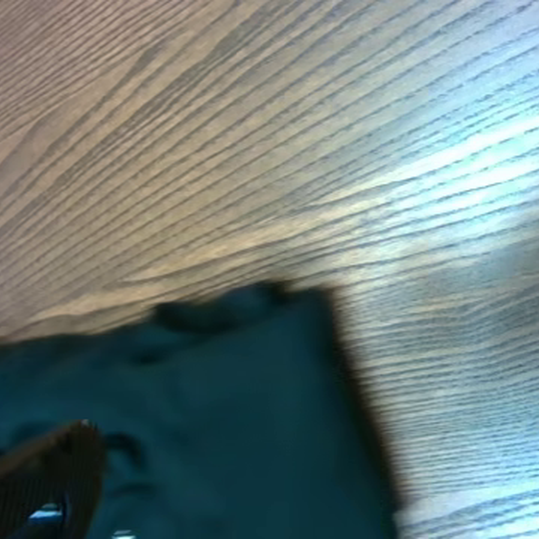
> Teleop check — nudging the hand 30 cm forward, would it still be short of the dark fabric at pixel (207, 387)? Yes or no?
no
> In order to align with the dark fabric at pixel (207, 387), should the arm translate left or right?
left
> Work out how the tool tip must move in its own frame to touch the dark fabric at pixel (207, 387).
left by 7.0 cm, down by 10.5 cm and forward by 15.1 cm
